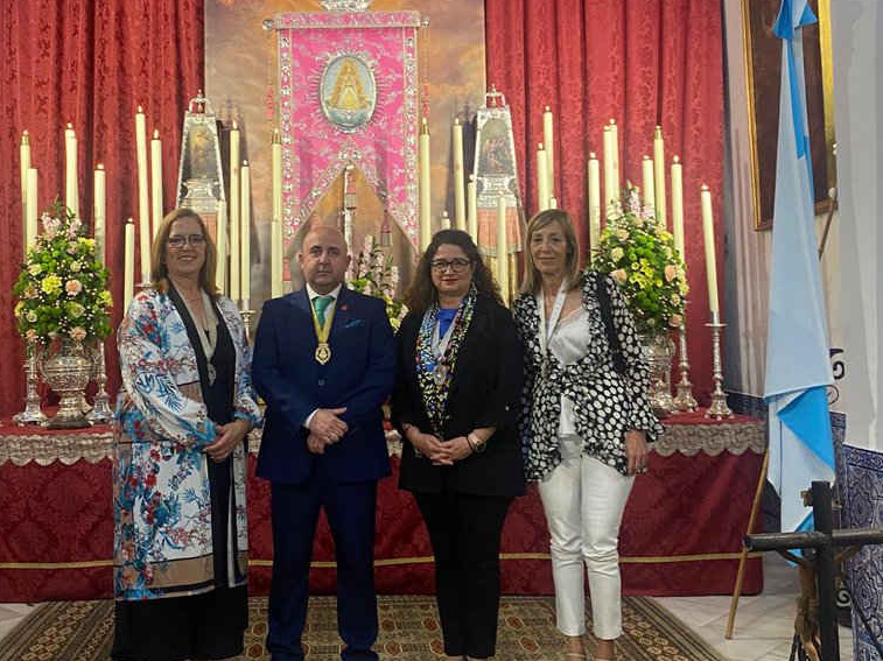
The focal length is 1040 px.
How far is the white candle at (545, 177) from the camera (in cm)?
557.8
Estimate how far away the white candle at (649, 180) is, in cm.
548.0
